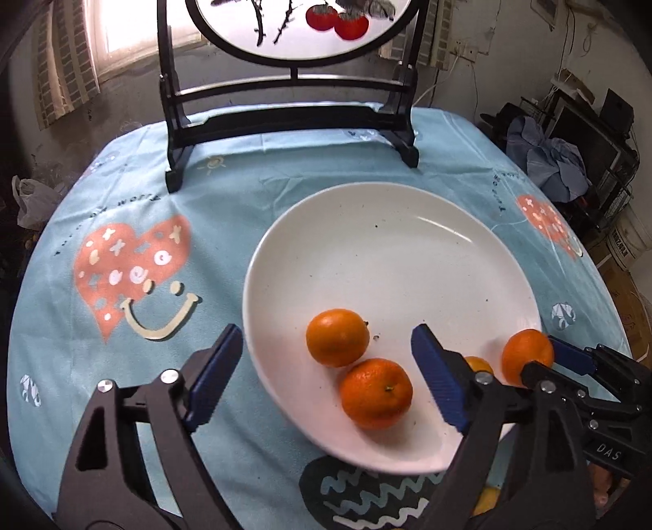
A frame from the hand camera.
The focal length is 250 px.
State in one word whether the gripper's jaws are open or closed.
Open
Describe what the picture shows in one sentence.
A gripper with blue-padded jaws reaches over a white plate holding small orange fruits, on a table with a light blue patterned cloth and a black stand at the back.
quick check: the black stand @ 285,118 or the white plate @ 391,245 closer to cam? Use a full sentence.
Measured from the camera, the closer of the black stand @ 285,118 and the white plate @ 391,245 is the white plate.
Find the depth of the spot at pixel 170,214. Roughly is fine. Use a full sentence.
The z-distance from the camera to the spot at pixel 170,214 is 23 cm.
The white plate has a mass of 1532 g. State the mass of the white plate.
The white plate has a mass of 1532 g.
